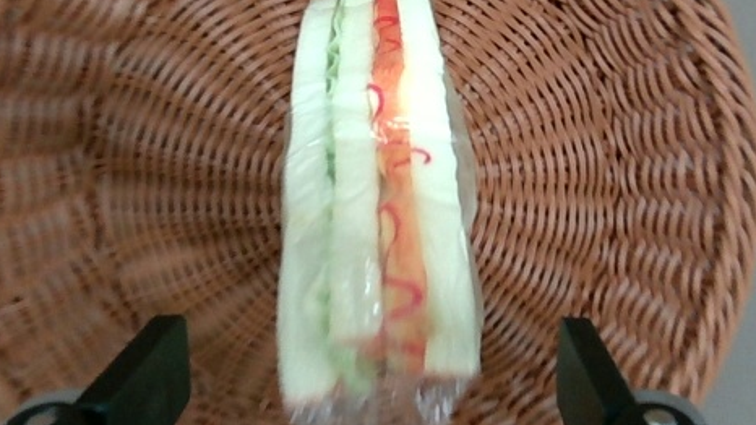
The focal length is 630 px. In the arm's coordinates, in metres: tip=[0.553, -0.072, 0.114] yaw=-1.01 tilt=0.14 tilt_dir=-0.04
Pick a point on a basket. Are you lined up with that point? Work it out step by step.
Basket: pixel (112, 94)
Where the gripper would land: (377, 328)
Error right in the image ~ -0.104 m
Error up in the image ~ 0.062 m
Image right, in the arm's axes = (cos(yaw), sin(yaw)) = (cos(-1.01), sin(-1.01)) = (0.532, -0.847)
Image up, in the arm's axes = (-sin(yaw), cos(yaw)) = (0.847, 0.532)
Move = error right * image right + error up * image up = -0.104 * (0.532, -0.847) + 0.062 * (0.847, 0.532) = (-0.003, 0.121) m
Goal = tip + move = (0.553, -0.072) + (-0.003, 0.121) = (0.550, 0.049) m
Distance to move = sqrt((-0.003)**2 + 0.121**2) = 0.121 m
Lined up (within 0.02 m)? 0.121 >= 0.02, so no
